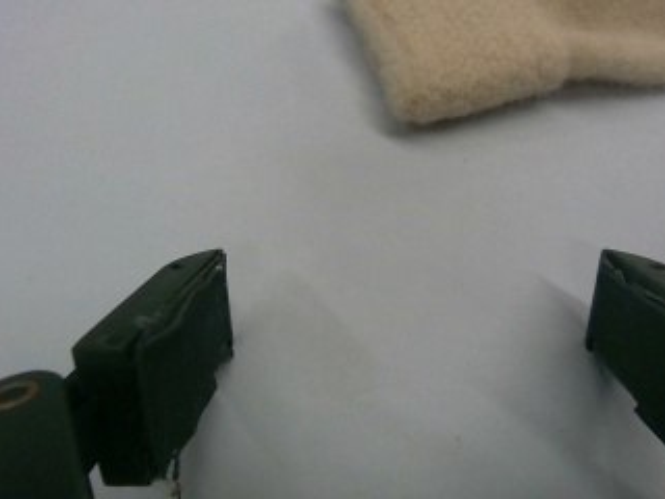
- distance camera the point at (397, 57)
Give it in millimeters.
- roughly 124 mm
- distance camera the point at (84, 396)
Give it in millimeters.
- roughly 64 mm
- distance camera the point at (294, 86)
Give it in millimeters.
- roughly 143 mm
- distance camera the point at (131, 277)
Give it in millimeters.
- roughly 115 mm
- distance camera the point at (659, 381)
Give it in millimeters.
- roughly 67 mm
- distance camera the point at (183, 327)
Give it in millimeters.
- roughly 74 mm
